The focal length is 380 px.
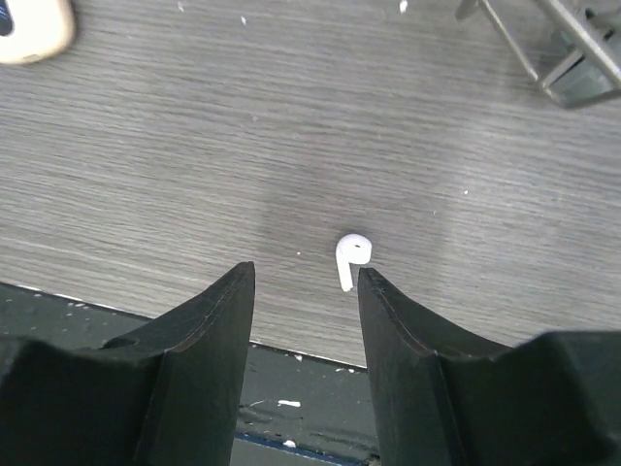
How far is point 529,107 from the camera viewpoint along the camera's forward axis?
0.598 feet

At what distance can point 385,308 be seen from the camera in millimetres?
100

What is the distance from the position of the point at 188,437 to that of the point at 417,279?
152 mm

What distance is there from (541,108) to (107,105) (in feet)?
0.744

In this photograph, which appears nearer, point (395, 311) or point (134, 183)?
point (395, 311)

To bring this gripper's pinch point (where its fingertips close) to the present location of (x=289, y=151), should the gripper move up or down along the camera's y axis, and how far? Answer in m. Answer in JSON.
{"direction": "up", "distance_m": 0.060}

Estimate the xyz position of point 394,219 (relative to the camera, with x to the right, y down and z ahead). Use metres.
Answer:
(0.043, -0.007, 0.199)

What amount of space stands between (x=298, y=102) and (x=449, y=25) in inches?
3.21

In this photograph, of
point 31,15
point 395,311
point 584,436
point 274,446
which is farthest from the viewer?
point 274,446

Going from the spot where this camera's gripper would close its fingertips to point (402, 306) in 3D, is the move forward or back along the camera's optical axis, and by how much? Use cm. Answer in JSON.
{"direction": "back", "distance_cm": 4.8}

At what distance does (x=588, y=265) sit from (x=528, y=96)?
3.54 inches

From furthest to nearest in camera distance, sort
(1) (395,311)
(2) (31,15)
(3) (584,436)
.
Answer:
1. (2) (31,15)
2. (1) (395,311)
3. (3) (584,436)

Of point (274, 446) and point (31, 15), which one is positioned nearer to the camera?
point (31, 15)

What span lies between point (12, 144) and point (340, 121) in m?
0.192

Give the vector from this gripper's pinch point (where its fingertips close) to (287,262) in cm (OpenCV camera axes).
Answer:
(-1.1, -0.1, 6.0)

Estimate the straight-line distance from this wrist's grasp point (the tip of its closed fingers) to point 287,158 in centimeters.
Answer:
7.7

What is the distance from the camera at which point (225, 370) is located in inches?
4.04

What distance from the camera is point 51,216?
0.734 ft

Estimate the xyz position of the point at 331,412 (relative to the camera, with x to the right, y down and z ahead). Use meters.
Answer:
(0.011, 0.104, 0.219)

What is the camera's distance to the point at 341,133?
0.196m

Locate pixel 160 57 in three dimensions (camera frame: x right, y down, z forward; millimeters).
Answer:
(-81, -93, 201)

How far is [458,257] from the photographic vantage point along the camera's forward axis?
0.197 m

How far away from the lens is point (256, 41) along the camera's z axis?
19.4 centimetres

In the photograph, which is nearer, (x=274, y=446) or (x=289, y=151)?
(x=289, y=151)

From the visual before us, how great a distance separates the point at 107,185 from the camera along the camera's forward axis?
21.6 cm

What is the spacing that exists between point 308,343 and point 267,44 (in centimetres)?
16.2

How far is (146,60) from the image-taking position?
20.3 cm
